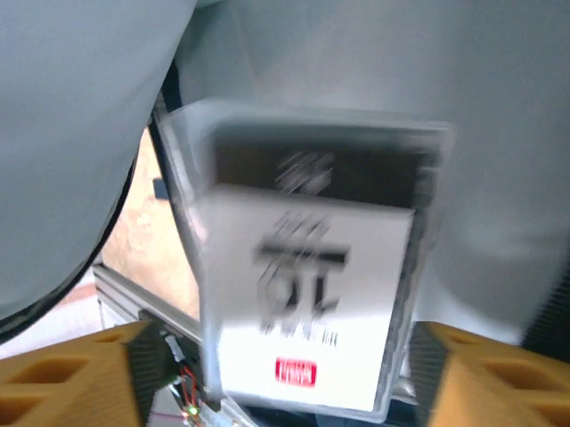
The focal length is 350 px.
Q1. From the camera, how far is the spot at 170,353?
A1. 452 millimeters.

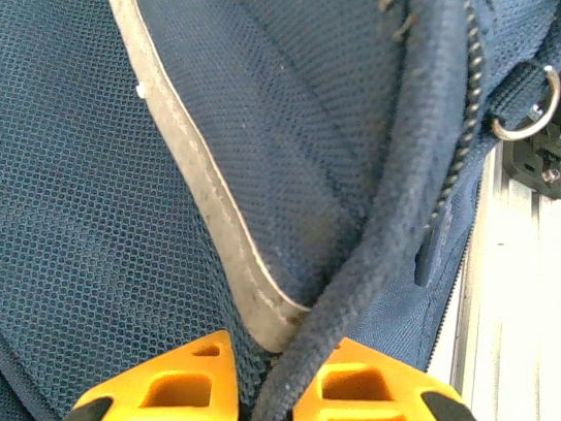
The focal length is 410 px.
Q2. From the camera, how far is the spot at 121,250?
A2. 148 millimeters.

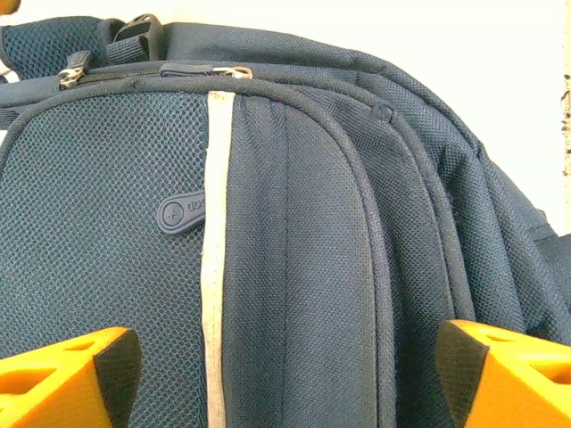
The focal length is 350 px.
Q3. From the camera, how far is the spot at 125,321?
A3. 125 millimeters.

